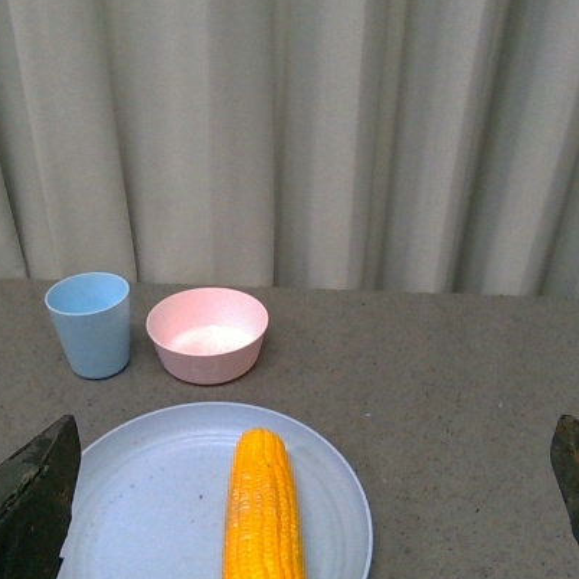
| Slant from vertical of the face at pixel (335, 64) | 1° |
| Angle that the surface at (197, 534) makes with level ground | 2° |
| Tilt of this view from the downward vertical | 60° |
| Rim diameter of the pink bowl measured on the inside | 0.109 metres |
